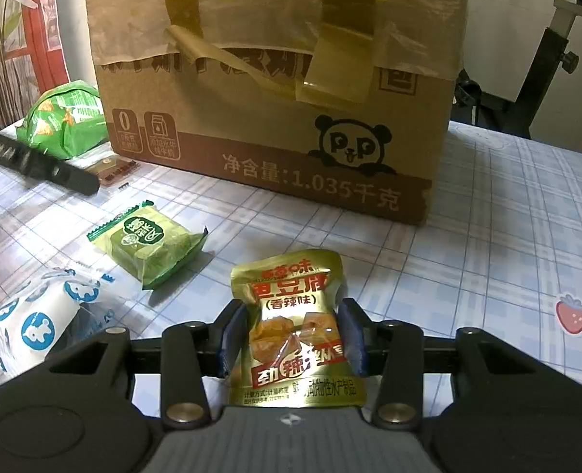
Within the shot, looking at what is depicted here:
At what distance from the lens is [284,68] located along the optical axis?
199 millimetres

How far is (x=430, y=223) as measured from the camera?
0.760ft

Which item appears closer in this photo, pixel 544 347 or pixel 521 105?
pixel 544 347

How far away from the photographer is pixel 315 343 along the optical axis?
0.391 feet

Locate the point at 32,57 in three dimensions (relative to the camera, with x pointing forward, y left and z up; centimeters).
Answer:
(60.7, 60.3, 40.8)

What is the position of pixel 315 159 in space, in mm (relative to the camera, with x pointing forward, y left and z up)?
(230, -16, 49)

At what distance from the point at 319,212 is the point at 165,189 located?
12.3cm

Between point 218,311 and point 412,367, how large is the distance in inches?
4.88

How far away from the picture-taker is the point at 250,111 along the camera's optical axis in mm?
228

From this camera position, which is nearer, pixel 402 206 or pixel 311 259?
pixel 311 259

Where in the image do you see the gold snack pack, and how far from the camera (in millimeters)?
[293,332], 124 millimeters

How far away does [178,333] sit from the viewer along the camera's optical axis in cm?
9.0

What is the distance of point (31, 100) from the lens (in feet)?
2.107

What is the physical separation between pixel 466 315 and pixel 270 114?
16.7 cm

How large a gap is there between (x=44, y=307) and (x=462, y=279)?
214 mm

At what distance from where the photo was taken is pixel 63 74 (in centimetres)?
71.3

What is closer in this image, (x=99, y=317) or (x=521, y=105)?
(x=99, y=317)

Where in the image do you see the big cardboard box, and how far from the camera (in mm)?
(274, 61), 198 mm

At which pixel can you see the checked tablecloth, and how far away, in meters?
[534,230], 0.223 meters

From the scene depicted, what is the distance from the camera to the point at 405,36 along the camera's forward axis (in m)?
0.160
